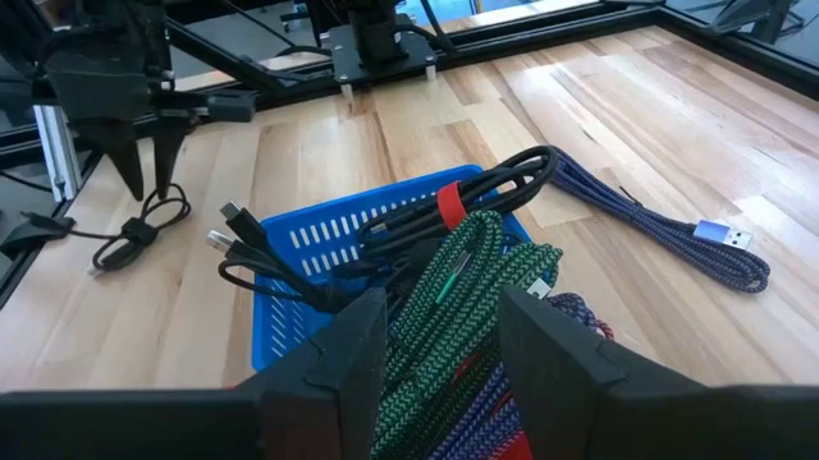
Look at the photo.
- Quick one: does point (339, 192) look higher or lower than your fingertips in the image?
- In the image, point (339, 192) appears higher than the fingertips.
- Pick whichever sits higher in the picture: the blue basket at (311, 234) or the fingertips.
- The blue basket at (311, 234) is higher in the picture.
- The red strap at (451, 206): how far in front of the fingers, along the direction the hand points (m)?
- Looks like 0.128m.
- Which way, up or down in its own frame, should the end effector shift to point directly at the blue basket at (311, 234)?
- Shift down.
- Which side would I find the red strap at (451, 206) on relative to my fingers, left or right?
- For the red strap at (451, 206), it's right.
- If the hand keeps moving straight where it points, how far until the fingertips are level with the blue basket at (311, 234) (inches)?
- 6.3in in the pointing direction.
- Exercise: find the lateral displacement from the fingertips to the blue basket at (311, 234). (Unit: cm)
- It's 7.4cm left.
